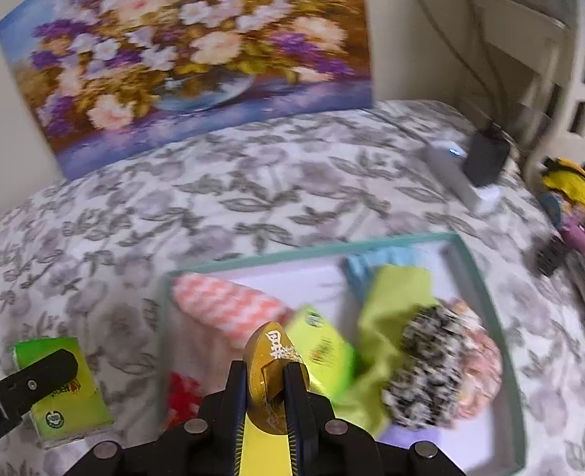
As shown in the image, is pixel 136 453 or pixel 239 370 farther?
pixel 239 370

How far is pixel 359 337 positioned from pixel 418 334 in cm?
5.0

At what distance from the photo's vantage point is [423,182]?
0.362 metres

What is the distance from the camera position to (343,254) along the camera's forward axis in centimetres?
27.7

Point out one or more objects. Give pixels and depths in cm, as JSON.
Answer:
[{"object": "gold coin", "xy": [273, 357], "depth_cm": 11.5}]

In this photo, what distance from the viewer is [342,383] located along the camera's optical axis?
18.9 cm

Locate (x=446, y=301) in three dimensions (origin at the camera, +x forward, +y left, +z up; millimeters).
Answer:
(255, -150, -54)

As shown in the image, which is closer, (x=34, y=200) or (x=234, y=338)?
(x=234, y=338)

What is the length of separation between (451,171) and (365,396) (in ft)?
1.000

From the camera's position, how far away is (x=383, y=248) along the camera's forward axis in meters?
0.269

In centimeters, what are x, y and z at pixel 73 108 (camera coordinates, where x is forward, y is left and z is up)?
(37.8, 36.4, 25.1)

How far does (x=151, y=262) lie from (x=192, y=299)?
4.02 inches

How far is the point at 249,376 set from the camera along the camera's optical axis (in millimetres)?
107

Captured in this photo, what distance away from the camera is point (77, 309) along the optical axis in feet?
0.919

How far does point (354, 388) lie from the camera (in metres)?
0.186

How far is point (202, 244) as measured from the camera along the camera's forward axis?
321mm

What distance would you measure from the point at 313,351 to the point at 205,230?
20.2cm

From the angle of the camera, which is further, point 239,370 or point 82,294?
point 82,294
